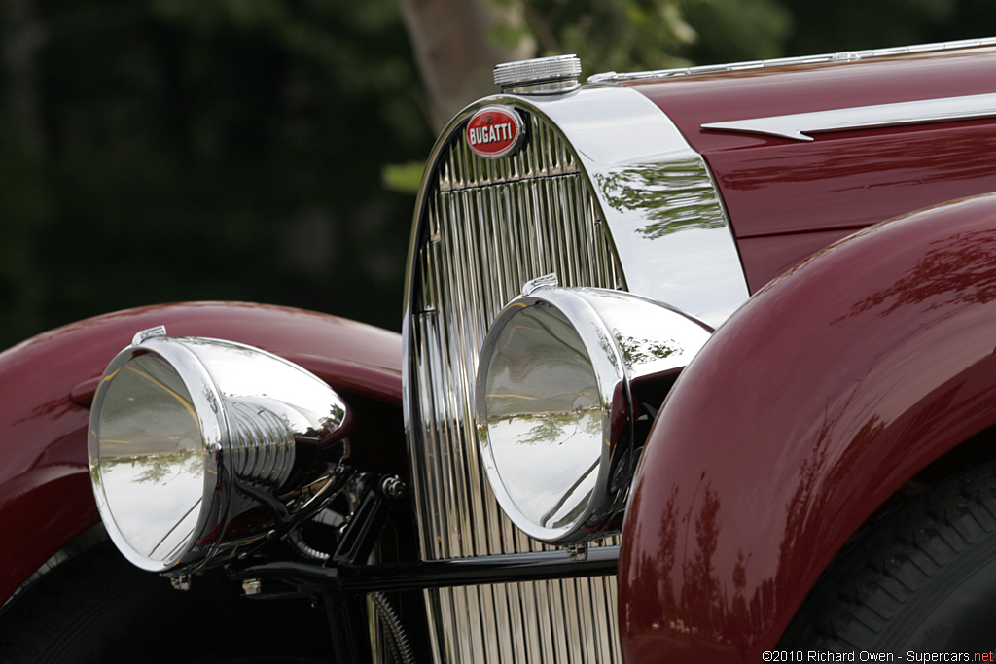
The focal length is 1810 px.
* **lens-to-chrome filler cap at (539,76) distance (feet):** 6.9
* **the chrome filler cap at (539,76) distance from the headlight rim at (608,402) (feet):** 1.7
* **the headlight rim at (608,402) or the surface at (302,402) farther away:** surface at (302,402)
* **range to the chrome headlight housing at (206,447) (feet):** 6.2
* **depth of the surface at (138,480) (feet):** 6.6
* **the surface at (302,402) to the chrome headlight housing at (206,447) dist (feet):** 0.6
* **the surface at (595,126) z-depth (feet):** 6.7
